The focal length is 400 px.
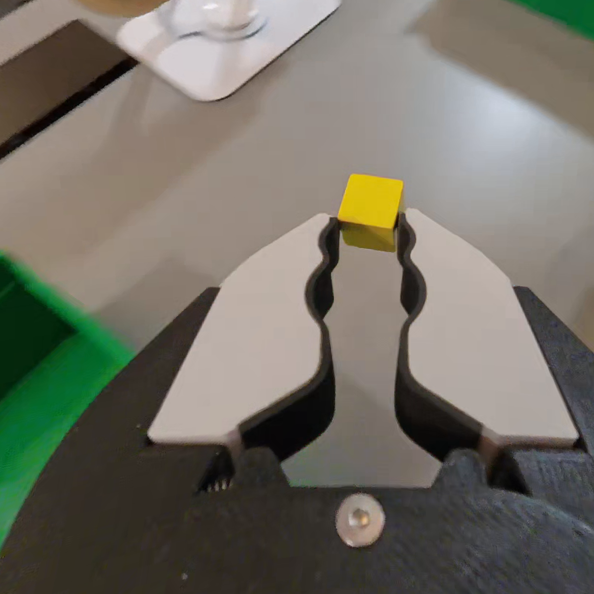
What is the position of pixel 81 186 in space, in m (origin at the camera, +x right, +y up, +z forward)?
(-0.202, 0.111, 0.419)

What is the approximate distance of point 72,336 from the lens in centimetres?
37.0

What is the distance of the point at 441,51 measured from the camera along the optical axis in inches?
16.34

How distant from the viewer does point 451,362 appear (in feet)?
0.24

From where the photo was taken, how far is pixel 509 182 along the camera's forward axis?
1.177 ft

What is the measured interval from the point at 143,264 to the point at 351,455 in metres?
0.24

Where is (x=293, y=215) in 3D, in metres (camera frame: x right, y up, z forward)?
(0.000, 0.080, 0.380)

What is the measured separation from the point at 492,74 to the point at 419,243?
1.388 ft

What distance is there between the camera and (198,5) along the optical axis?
468 mm

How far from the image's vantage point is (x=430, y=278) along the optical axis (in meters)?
0.09

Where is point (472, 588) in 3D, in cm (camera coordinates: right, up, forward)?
(2.0, -3.2, 4.6)

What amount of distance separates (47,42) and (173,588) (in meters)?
0.60

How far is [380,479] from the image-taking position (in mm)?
308

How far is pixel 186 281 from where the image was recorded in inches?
14.78

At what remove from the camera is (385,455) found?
0.31 metres
